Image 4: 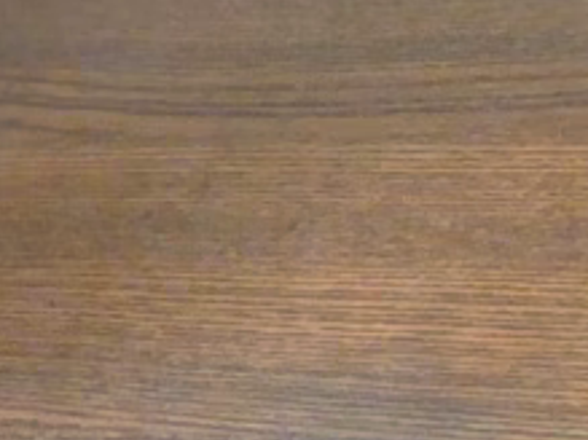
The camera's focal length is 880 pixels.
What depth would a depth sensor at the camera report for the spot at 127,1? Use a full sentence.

Relative to the camera, the spot at 127,1 sits at a depth of 36 cm.

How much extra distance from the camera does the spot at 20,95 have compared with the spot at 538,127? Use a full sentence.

The front-to-back separation from the spot at 538,127 back to the spot at 20,95 is 9 cm.

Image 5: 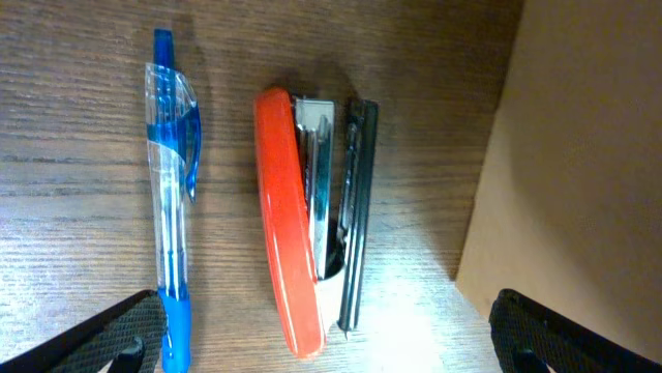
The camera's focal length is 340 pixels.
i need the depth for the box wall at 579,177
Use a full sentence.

The box wall at 579,177 sits 11 cm from the camera.

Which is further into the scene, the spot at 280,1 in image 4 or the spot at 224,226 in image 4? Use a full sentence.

Of the spot at 280,1 in image 4 and the spot at 224,226 in image 4, the one farther from the camera is the spot at 280,1 in image 4.

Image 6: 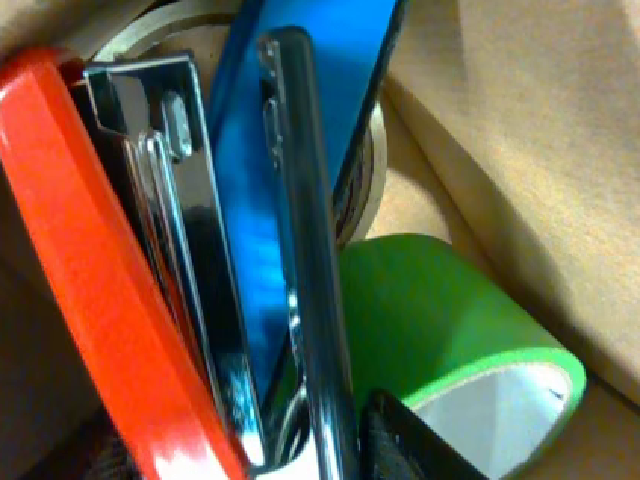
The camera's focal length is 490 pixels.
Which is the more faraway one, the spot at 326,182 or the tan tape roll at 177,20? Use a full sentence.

Comparing the spot at 326,182 with the tan tape roll at 177,20, the object at greater depth is the tan tape roll at 177,20.

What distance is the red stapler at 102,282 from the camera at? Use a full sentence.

The red stapler at 102,282 is at a depth of 6 cm.

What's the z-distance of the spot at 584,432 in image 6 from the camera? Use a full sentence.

Measured from the camera, the spot at 584,432 in image 6 is 17 cm away.

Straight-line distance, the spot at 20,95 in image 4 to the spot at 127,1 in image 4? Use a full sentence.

A straight line from the spot at 20,95 in image 4 to the spot at 127,1 in image 4 would be 5 cm long.

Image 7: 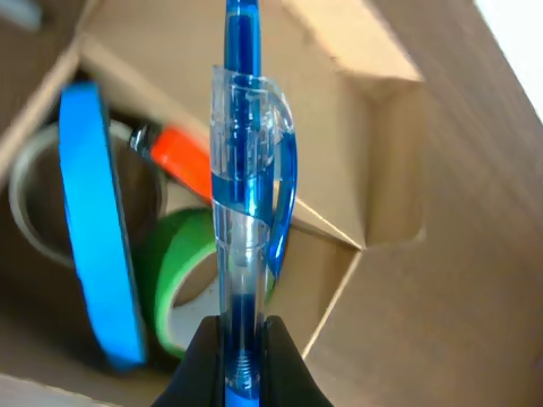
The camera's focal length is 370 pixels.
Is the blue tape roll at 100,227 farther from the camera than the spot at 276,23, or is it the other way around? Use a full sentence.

In terms of distance to the camera, between the blue tape roll at 100,227 and the spot at 276,23 the larger belongs to the spot at 276,23.

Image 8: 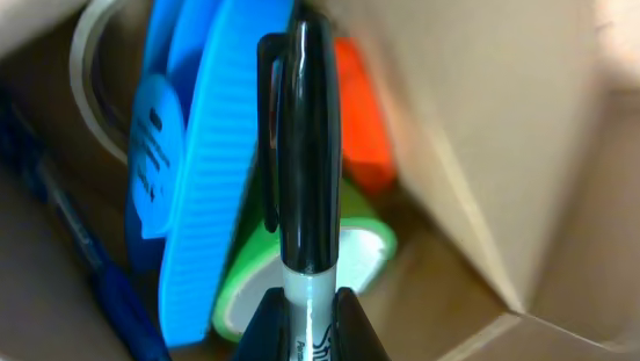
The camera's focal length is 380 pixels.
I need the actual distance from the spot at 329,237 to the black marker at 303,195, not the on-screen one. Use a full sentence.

The 3D distance between the spot at 329,237 and the black marker at 303,195 comes to 1 cm.

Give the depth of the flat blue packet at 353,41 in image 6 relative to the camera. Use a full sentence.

Seen from the camera, the flat blue packet at 353,41 in image 6 lies at a depth of 8 cm.

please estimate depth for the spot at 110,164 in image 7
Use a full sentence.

In camera coordinates, the spot at 110,164 in image 7 has a depth of 17 cm.

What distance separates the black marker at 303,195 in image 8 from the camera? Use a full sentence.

Looking through the camera, the black marker at 303,195 in image 8 is about 7 cm away.

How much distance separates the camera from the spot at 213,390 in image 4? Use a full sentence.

Along the camera's viewing axis, the spot at 213,390 in image 4 is 24 cm out.

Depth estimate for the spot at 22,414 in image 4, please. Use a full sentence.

Looking through the camera, the spot at 22,414 in image 4 is about 26 cm away.

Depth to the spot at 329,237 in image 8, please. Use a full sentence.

From where the picture was taken, the spot at 329,237 in image 8 is about 8 cm away.

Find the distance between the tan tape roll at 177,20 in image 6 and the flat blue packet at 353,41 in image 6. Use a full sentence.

distance from the tan tape roll at 177,20 in image 6 to the flat blue packet at 353,41 in image 6 is roughly 6 cm

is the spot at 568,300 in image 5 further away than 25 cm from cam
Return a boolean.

False

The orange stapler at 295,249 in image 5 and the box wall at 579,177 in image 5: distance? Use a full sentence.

Measured point to point, the orange stapler at 295,249 in image 5 and the box wall at 579,177 in image 5 are 10 cm apart.

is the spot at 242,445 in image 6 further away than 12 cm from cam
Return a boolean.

False

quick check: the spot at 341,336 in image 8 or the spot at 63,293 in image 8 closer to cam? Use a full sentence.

Of the spot at 341,336 in image 8 and the spot at 63,293 in image 8, the shallower in depth is the spot at 341,336 in image 8.

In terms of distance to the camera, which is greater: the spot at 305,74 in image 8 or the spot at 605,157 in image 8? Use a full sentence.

Of the spot at 305,74 in image 8 and the spot at 605,157 in image 8, the one sitting further away is the spot at 605,157 in image 8.

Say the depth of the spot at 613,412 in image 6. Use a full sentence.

The spot at 613,412 in image 6 sits 17 cm from the camera.

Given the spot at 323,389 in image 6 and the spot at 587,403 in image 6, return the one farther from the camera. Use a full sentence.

Seen from the camera, of the spot at 323,389 in image 6 and the spot at 587,403 in image 6 the further one is the spot at 587,403 in image 6.

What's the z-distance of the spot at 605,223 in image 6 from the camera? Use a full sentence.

The z-distance from the camera to the spot at 605,223 in image 6 is 11 cm.

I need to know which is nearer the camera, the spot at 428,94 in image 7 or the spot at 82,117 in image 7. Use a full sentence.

The spot at 428,94 in image 7 and the spot at 82,117 in image 7 differ in depth, and the closer of them is the spot at 82,117 in image 7.

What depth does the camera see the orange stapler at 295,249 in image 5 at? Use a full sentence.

The estimated depth of the orange stapler at 295,249 in image 5 from the camera is 12 cm.

